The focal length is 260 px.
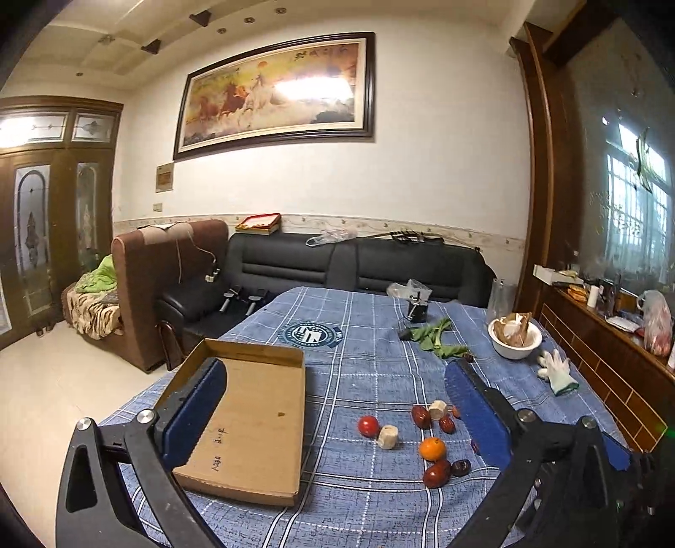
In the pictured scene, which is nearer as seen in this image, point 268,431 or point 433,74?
point 268,431

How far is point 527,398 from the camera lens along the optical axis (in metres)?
0.368

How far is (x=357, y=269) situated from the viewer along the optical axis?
1.572 m

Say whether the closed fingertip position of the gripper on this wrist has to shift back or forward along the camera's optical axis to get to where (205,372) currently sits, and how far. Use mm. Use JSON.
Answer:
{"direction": "back", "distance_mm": 40}

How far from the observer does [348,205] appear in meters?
1.759

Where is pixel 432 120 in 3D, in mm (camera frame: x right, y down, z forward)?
(670, -1139, 1464)

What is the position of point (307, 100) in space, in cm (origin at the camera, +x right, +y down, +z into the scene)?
(-21.9, -138.5, 159.9)

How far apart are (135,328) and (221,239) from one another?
0.973 metres

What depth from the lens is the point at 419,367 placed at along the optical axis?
49.0 centimetres

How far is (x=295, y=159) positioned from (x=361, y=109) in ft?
2.021

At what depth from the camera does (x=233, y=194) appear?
194.5cm

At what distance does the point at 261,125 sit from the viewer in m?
1.723

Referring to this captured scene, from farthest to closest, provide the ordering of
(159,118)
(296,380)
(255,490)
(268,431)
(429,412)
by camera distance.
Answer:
(159,118)
(296,380)
(429,412)
(268,431)
(255,490)

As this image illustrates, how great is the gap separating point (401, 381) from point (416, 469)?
19.7cm

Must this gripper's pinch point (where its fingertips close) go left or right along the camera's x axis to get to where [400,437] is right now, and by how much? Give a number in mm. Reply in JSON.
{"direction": "right", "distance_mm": 94}

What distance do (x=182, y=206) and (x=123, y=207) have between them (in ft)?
4.102

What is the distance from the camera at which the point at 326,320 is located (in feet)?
2.314

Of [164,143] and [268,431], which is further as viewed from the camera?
[164,143]

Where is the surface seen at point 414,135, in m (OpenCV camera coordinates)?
(0.540, -1.023, 1.524)

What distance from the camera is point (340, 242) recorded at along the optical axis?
1.632 meters

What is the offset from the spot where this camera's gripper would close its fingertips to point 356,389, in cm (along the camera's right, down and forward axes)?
(3.6, 15.3, 30.4)

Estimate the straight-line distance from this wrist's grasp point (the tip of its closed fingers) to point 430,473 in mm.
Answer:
247

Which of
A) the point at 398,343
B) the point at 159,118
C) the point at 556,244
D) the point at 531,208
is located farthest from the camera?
the point at 159,118

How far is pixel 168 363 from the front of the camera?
4.740ft

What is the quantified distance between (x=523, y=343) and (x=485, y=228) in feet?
4.346

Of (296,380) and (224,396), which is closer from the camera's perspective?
(224,396)

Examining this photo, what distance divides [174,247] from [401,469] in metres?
1.712
